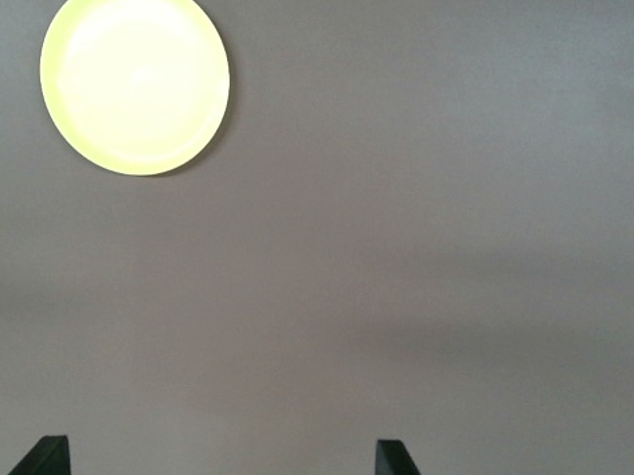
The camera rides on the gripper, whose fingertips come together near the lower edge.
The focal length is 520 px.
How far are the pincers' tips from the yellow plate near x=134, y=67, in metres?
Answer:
0.449 m
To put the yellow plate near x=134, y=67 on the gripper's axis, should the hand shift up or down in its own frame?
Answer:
up
